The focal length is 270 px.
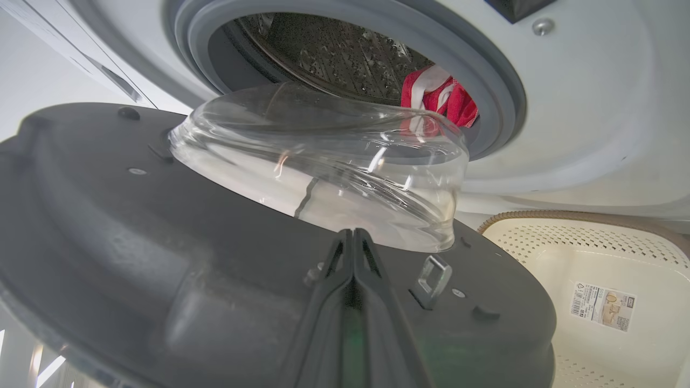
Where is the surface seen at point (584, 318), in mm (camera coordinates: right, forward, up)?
(419, 443, -180)

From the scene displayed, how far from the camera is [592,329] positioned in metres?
0.433

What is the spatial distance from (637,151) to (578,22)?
0.148m

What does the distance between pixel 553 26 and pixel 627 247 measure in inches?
16.77

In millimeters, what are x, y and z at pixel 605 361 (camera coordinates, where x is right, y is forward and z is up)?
(421, 400, -235)

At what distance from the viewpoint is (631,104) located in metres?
0.153

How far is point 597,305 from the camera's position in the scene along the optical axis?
436 millimetres

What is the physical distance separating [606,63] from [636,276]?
1.502 feet

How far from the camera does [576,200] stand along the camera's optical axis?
317mm

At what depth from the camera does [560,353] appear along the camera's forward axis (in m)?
0.420

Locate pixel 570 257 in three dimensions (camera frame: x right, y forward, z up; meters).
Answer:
(0.377, 0.429, -0.070)

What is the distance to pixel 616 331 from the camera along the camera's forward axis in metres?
0.405

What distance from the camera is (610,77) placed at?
5.46 inches

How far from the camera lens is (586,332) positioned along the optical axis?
0.437m

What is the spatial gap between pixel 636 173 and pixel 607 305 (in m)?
0.331

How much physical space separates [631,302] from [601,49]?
1.585 feet

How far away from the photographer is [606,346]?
0.408 metres
